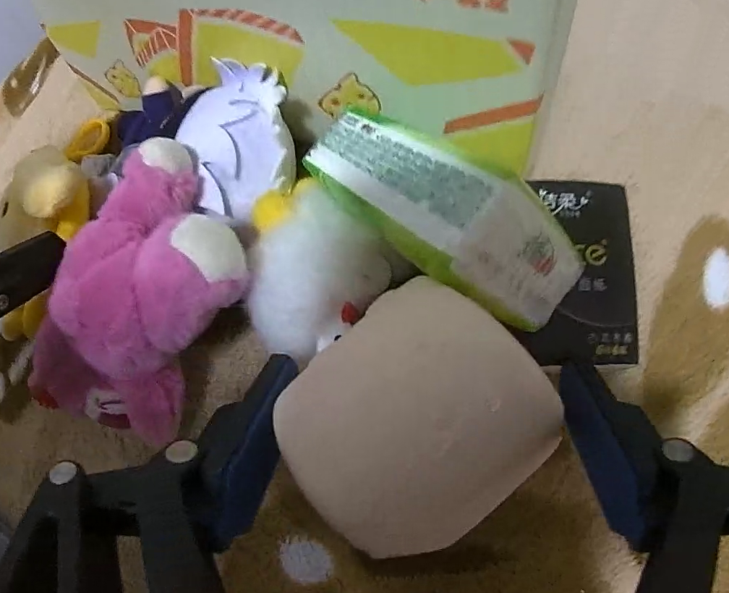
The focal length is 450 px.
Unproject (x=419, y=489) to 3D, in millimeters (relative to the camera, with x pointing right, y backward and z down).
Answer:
(9, -79, 37)

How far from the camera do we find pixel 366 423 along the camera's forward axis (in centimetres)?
8.2

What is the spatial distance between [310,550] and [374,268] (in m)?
0.10

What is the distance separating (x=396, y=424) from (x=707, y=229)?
15.7cm

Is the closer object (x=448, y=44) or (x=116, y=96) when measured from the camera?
(x=448, y=44)

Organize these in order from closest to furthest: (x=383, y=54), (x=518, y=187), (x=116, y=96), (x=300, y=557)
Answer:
(x=518, y=187) < (x=383, y=54) < (x=300, y=557) < (x=116, y=96)

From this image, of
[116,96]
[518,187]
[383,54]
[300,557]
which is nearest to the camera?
[518,187]

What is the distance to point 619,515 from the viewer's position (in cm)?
7.0

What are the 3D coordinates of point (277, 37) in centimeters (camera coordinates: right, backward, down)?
(-3.1, -12.3, -8.1)

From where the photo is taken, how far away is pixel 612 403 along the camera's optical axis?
0.09 m

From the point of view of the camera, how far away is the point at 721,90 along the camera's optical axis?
160 mm

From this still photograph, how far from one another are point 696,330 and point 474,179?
0.12 m

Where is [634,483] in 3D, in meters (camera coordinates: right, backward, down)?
(0.047, -0.066, 0.036)

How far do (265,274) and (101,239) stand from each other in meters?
0.05

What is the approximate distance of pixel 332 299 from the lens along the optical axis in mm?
120

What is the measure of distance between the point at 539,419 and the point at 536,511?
7.2cm

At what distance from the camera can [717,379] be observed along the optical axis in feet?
0.41

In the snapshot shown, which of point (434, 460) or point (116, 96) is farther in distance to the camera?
point (116, 96)

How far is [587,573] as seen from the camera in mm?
119

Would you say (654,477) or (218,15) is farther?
(218,15)

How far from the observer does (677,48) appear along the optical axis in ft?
0.57

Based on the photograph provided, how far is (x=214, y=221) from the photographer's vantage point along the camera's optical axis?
0.11m

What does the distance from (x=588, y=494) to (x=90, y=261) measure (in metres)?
0.17
